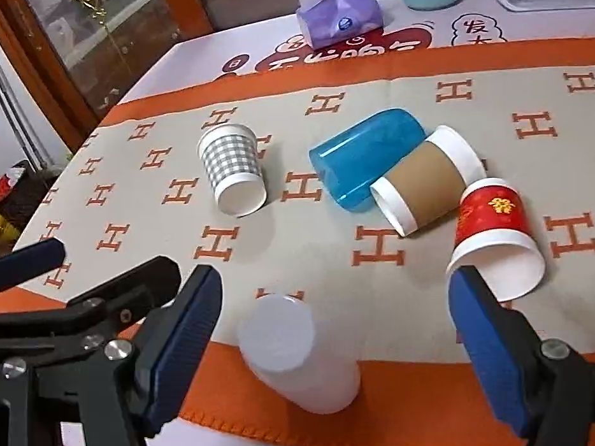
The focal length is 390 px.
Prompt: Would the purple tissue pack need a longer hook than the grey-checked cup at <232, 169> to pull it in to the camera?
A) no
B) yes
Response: B

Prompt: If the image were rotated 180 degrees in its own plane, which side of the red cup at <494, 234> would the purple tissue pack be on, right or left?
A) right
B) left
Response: A

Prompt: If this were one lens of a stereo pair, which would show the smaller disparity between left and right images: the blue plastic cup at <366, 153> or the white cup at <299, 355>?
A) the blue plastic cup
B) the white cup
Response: A

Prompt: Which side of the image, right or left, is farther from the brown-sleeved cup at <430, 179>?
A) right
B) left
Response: B

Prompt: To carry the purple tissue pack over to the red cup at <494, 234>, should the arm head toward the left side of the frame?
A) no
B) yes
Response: A

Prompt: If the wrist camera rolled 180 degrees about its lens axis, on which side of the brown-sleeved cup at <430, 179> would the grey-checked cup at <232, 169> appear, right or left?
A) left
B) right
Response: B

